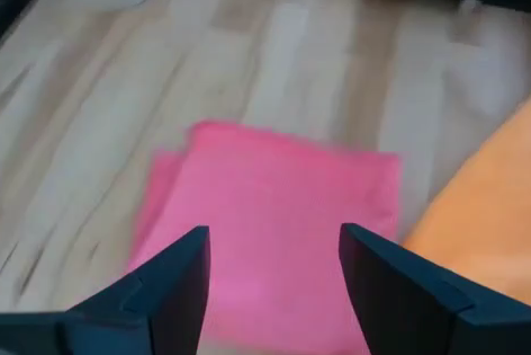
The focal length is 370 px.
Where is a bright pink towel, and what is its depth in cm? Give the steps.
Location: (272, 188)
Edges: (245, 345), (285, 135)
Size in pixels = √((285 - 245)² + (345 - 135)²) = 214 px
Real size ≈ 15.3 cm
Depth = focal length · real size / size in pixels = 370 · 15.3 / 214 = 26.5 cm
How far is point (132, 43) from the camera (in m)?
0.337
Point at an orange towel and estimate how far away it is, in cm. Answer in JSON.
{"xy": [504, 230], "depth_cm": 23.2}
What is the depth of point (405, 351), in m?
0.071
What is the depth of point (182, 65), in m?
0.323
